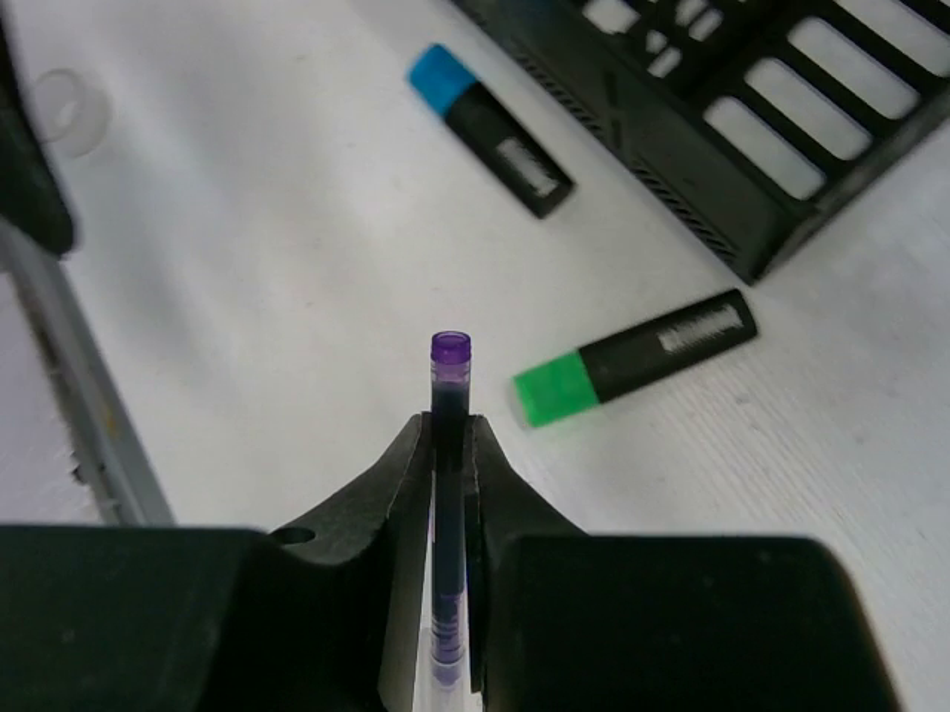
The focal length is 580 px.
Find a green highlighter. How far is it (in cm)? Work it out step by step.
Position in the image: (625, 362)
Endpoints: (521, 403), (750, 312)
Size in pixels = sqrt((750 - 521)^2 + (403 - 312)^2) = 246 px
Actual size: about 10.4 cm
Distance = focal length * actual size / size in pixels = 580 * 10.4 / 246 = 24.5 cm
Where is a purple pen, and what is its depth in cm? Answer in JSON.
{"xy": [450, 344], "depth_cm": 13.5}
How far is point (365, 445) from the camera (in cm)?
29.7
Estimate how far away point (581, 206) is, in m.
0.277
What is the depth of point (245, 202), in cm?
33.3
